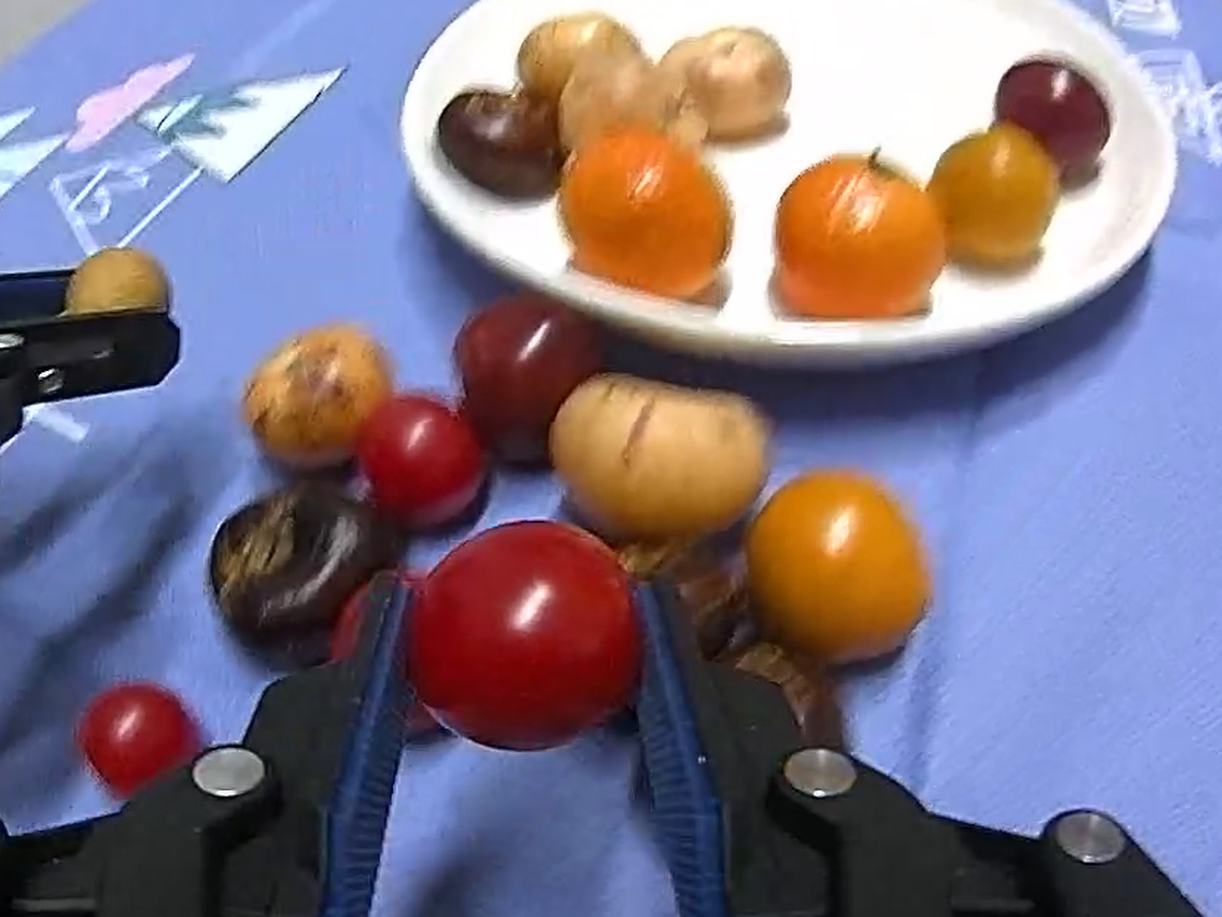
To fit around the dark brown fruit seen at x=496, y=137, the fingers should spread 3.8 cm.
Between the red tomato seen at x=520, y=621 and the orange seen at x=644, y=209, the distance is 13.8 cm.
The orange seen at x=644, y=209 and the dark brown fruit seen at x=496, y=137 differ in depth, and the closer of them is the orange.
